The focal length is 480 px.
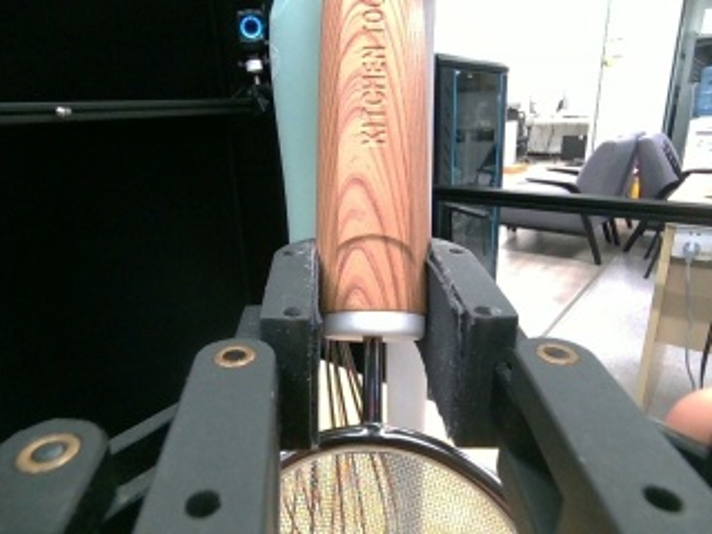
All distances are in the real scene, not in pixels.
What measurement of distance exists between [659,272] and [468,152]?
0.712m

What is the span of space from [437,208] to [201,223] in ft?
2.340

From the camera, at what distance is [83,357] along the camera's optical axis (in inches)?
44.36

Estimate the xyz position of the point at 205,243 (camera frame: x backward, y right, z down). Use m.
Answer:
(-1.320, -0.416, -0.065)

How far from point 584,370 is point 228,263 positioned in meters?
1.382

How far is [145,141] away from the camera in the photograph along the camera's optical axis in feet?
3.721

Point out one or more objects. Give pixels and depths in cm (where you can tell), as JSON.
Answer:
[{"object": "mesh bowl", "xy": [394, 490]}, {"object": "handle", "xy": [374, 167], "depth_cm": 10.2}]

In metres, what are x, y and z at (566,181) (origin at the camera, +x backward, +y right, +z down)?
(-3.096, 1.329, -0.544)

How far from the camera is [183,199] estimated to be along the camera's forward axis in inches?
48.93

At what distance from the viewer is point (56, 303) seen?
1.060 meters

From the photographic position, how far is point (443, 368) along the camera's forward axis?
0.088 m

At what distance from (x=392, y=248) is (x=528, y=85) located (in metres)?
4.708

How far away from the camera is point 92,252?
1.093 metres

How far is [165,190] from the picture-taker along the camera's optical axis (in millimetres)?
1201

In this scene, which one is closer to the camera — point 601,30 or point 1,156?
point 1,156

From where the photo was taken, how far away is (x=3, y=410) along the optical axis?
1022 millimetres

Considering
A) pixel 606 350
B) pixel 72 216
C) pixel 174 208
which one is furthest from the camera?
pixel 606 350

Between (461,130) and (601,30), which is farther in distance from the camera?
(601,30)
